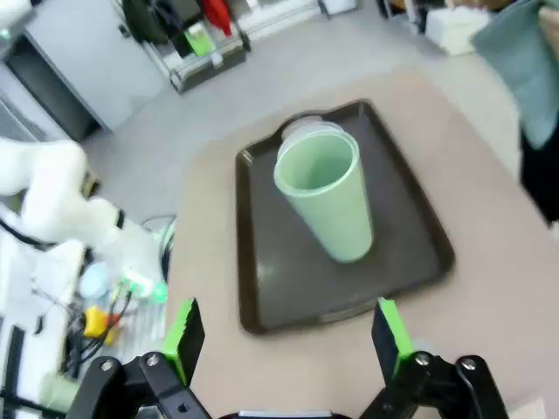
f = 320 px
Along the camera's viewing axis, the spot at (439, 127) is 49 cm out.
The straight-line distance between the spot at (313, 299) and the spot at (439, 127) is 36 cm.
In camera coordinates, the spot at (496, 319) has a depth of 29 cm.
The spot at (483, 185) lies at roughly 39 cm from the camera.
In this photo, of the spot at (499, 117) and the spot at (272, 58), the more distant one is the spot at (272, 58).
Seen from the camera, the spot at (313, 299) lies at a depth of 40 cm.
